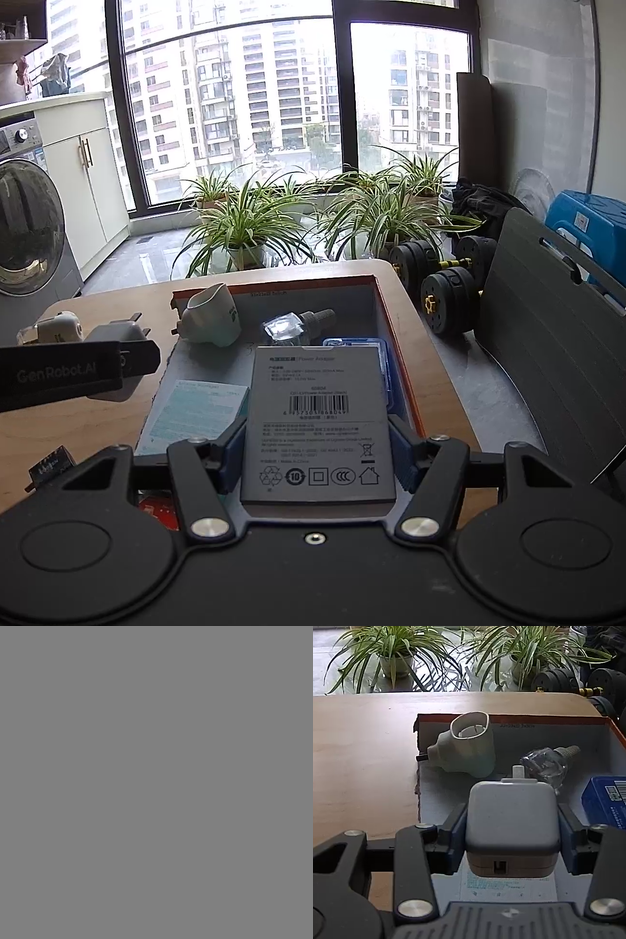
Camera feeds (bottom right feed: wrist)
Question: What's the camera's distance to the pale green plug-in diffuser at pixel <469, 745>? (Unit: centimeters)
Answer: 29.3 centimeters

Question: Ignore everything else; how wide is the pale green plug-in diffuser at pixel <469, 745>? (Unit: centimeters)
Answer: 6.7 centimeters

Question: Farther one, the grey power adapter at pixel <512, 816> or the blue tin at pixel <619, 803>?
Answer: the blue tin

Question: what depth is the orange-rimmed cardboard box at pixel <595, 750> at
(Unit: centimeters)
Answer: 38.9 centimeters

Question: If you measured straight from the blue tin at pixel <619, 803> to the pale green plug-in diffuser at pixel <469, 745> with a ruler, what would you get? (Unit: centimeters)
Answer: 15.0 centimeters

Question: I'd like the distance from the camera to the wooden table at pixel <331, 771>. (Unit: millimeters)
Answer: 304 millimeters

